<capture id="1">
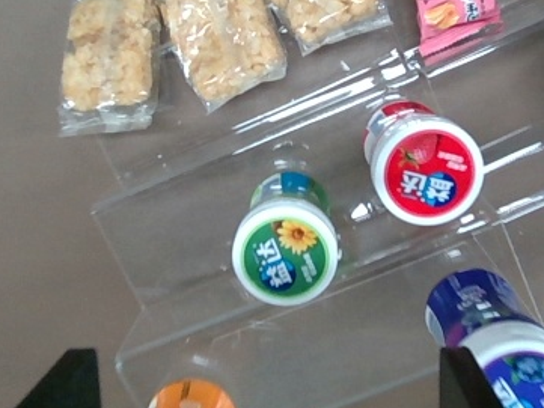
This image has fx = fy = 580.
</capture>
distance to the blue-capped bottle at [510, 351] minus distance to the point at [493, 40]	-17.6 centimeters
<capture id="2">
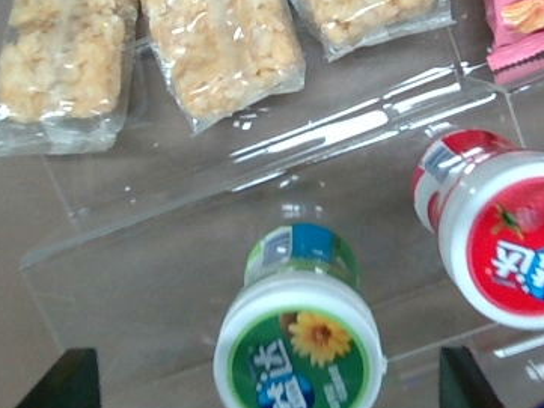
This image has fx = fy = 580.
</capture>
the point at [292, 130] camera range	33.8 centimeters
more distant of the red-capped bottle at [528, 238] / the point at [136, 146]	The point at [136, 146]
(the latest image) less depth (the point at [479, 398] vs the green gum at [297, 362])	The point at [479, 398]
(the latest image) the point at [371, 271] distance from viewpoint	35.5 centimeters
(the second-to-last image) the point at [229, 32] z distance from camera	39.0 centimeters
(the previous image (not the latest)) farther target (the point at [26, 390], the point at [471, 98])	The point at [26, 390]
